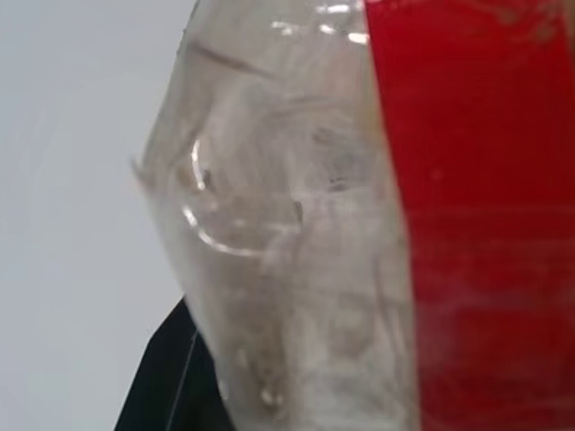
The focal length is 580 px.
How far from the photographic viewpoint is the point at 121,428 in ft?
0.216

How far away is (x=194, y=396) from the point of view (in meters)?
0.069

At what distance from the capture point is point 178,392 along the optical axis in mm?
68

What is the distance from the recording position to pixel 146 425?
0.213 ft

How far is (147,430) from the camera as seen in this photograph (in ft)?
0.212
